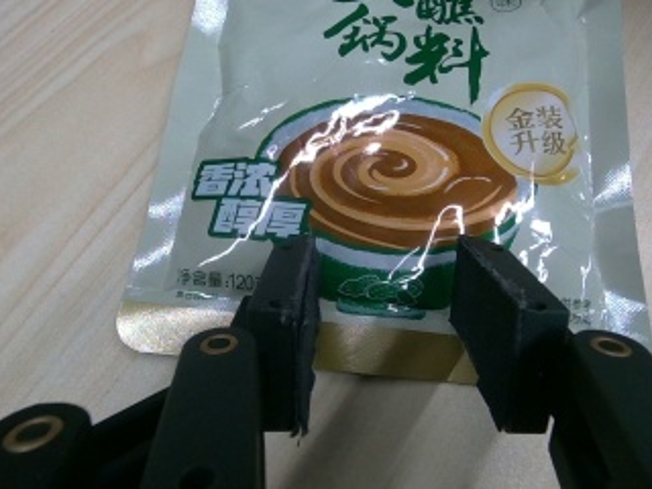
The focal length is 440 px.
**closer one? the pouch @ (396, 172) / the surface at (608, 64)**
The pouch @ (396, 172).

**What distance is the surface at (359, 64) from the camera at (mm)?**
It's roughly 123 mm from the lens.

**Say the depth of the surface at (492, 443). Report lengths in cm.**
Roughly 10.4 cm from the viewpoint.

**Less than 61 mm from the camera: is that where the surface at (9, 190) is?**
no

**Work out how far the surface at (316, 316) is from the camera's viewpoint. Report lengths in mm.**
91 mm from the camera.

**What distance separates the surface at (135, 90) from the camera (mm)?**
Approximately 141 mm.

